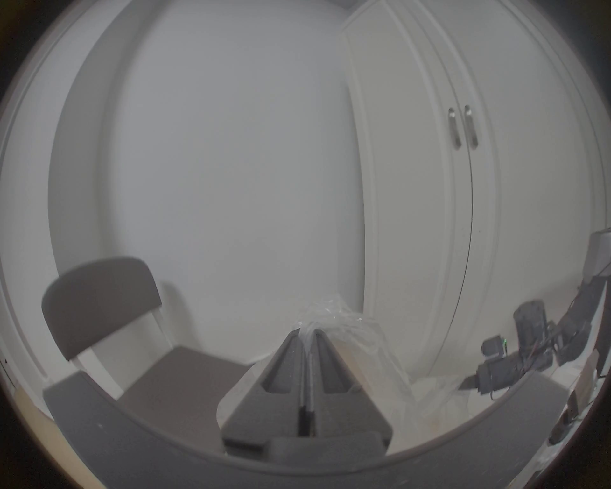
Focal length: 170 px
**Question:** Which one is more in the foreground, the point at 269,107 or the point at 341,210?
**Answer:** the point at 269,107

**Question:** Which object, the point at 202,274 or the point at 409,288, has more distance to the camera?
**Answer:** the point at 202,274

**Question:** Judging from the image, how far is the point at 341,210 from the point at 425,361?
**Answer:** 794 mm

